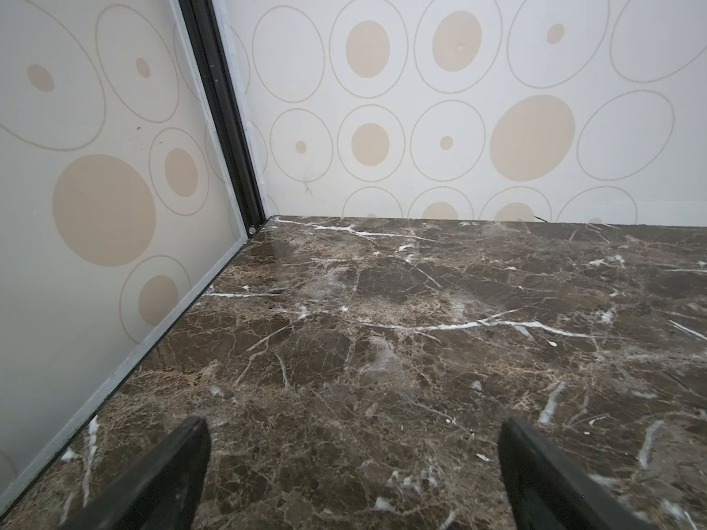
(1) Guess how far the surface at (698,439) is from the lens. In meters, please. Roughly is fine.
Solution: 0.19 m
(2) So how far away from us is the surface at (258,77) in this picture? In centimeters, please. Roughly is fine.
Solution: 43 cm
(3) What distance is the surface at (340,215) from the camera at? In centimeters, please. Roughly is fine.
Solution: 52 cm
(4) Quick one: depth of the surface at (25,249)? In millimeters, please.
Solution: 239 mm
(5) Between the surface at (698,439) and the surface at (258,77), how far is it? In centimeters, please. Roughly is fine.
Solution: 56 cm
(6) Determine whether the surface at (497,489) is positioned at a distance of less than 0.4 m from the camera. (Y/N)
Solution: Y
